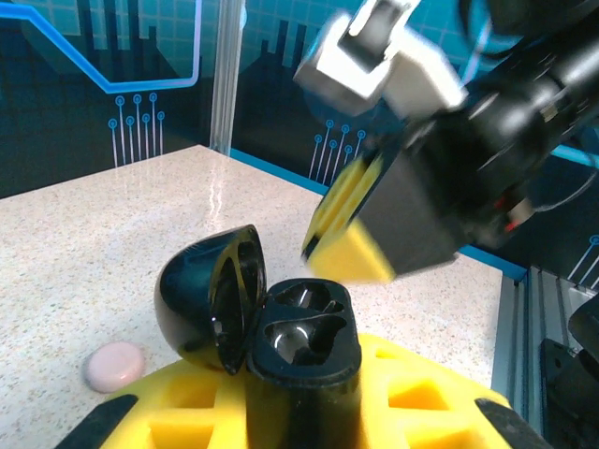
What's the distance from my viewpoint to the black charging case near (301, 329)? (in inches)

2.9 in

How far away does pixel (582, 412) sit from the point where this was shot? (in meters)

0.377 m

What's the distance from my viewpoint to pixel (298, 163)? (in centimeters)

84.7 cm

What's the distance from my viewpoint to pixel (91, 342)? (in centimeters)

36.5 cm

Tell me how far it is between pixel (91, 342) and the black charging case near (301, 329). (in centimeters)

37.3 cm

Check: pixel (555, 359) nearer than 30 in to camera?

yes

